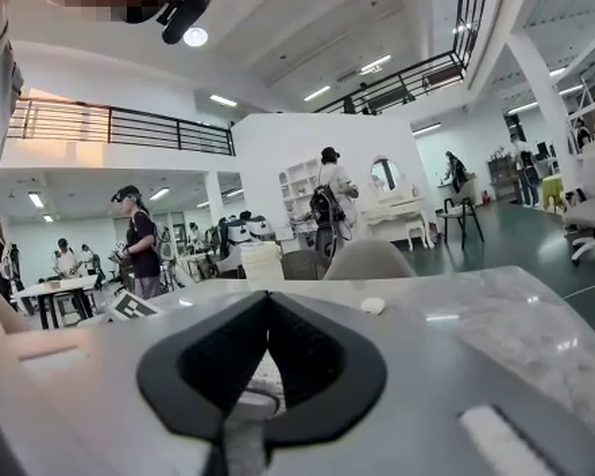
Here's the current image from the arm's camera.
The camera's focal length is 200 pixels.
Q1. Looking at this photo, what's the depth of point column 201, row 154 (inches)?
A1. 152.7 inches

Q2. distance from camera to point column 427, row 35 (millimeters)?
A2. 3398 millimeters

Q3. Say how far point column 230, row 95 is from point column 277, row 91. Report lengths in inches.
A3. 98.9 inches

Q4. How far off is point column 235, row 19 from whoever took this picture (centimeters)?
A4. 308.2 centimeters

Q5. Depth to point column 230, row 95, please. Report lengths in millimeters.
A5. 4786 millimeters

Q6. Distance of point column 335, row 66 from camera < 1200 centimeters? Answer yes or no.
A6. yes

